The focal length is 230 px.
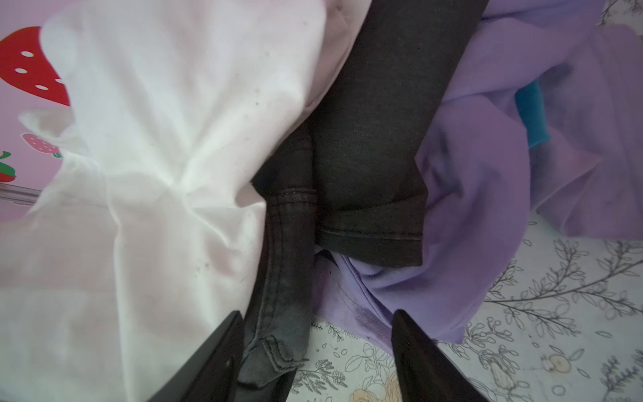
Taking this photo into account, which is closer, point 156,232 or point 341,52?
point 156,232

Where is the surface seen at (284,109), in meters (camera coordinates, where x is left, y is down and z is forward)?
(0.014, -0.034, 0.094)

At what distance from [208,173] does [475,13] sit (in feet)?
0.571

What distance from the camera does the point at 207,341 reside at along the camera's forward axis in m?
0.075

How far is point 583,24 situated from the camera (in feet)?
0.489

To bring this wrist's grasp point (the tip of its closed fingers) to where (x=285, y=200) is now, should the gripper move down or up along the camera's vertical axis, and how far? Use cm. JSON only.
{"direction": "up", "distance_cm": 4.8}

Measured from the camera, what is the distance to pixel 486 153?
0.130 metres

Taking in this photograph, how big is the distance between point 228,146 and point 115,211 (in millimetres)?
66

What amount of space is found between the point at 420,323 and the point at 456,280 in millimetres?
34

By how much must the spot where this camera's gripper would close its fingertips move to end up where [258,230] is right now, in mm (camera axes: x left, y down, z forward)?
(30, -34, 22)

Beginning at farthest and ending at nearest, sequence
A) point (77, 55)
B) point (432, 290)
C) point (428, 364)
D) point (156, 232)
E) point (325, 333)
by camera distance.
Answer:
1. point (325, 333)
2. point (432, 290)
3. point (156, 232)
4. point (77, 55)
5. point (428, 364)

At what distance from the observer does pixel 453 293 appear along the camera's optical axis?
0.131m

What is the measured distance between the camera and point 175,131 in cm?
10.0

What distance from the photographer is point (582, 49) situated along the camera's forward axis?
0.494 ft

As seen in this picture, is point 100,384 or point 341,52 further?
point 341,52

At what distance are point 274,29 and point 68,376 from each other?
0.157 m

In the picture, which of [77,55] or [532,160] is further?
[532,160]

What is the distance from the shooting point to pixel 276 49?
86 mm

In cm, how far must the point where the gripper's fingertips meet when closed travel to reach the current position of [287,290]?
4.5

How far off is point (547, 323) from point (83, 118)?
27.3cm

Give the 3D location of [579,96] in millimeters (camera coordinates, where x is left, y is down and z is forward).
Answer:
(-172, -61, 147)

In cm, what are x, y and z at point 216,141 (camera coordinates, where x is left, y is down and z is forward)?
(4.6, -2.3, 10.2)

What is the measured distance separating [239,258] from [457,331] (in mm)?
158

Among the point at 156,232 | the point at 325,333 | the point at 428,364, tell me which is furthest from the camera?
the point at 325,333

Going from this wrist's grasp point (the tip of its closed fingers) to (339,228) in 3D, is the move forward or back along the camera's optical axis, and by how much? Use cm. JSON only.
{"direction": "forward", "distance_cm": 5.0}

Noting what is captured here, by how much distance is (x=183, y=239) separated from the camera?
0.112m

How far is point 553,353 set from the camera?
13.7 cm
